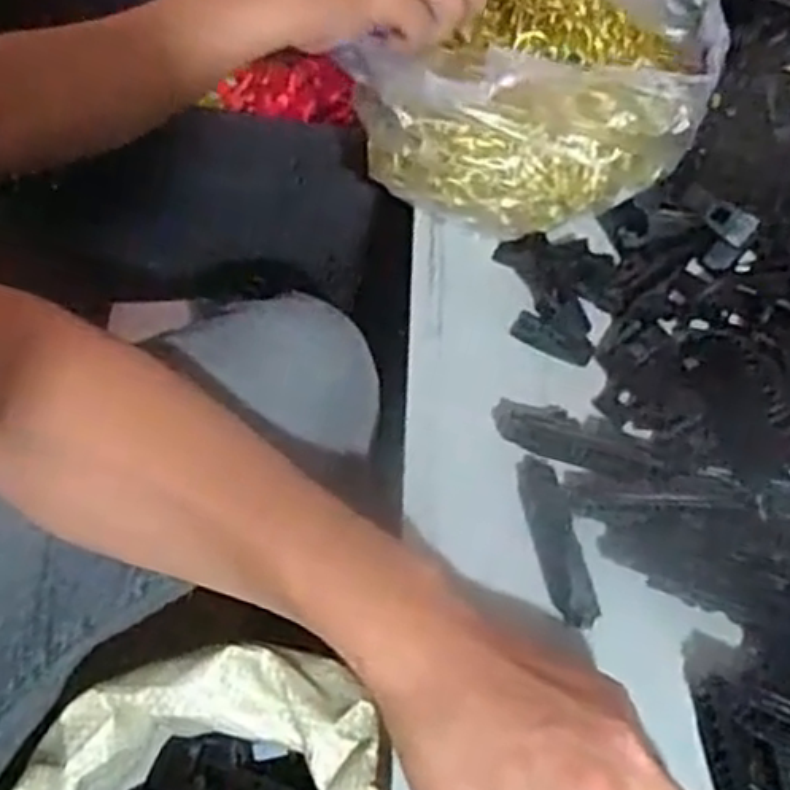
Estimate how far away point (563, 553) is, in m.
0.465
